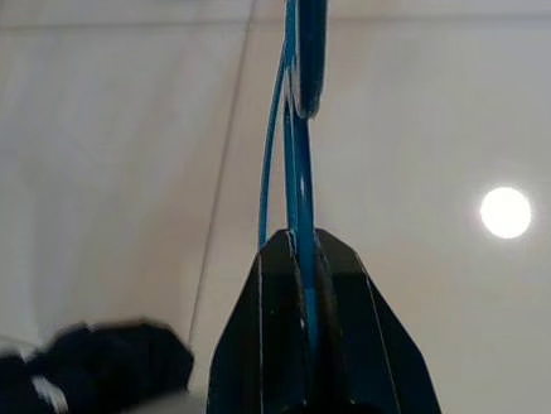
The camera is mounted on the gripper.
the spot at <207, 205> range from camera:
816 mm
estimated depth of the spot at <362, 341>:
75 mm
Euclidean distance the spot at <151, 195> to the spot at <19, 176>:
288 mm
the spot at <122, 260> depth value:
841 mm
the spot at <151, 195> depth from viewpoint:
845 mm
sensor-to-spot at <19, 176> distance:
931 mm
